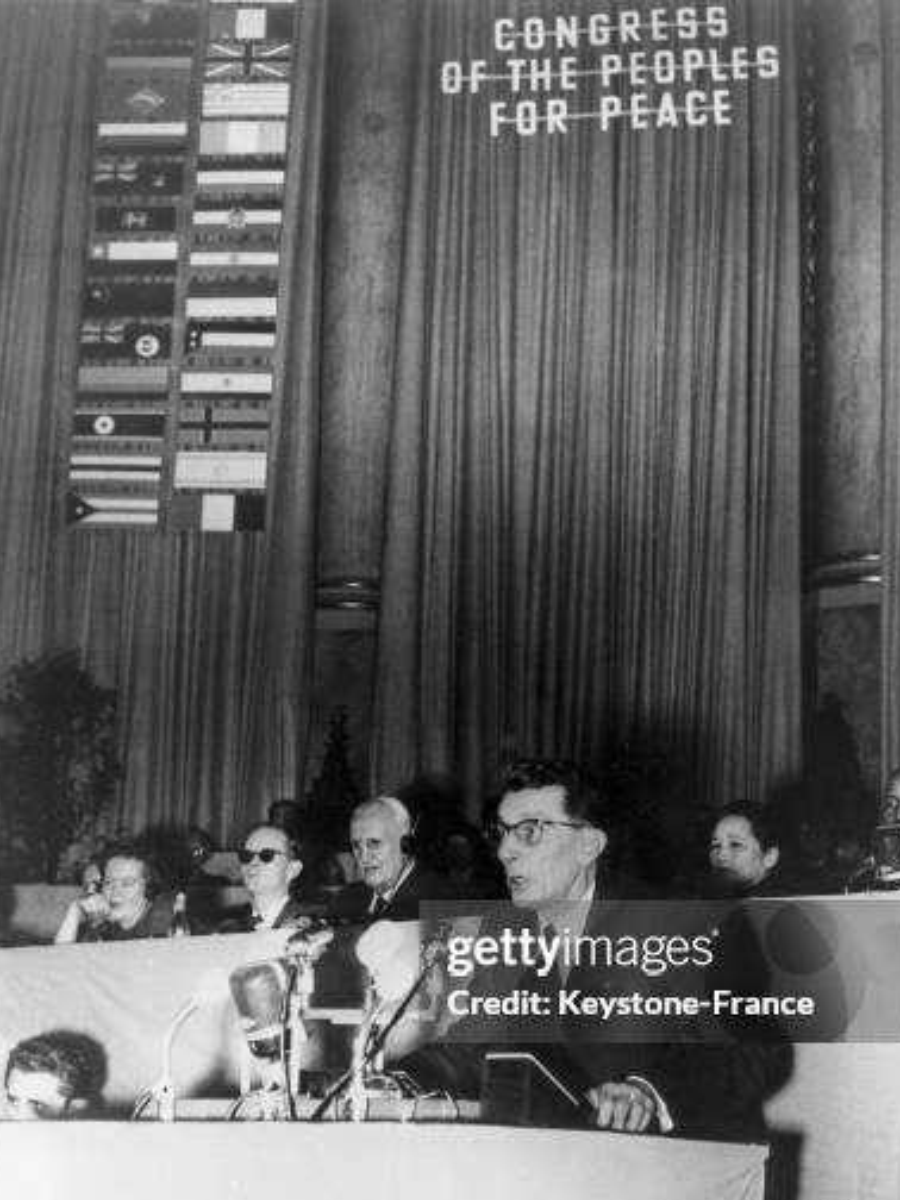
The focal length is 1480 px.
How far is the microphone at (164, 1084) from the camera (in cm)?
359.6
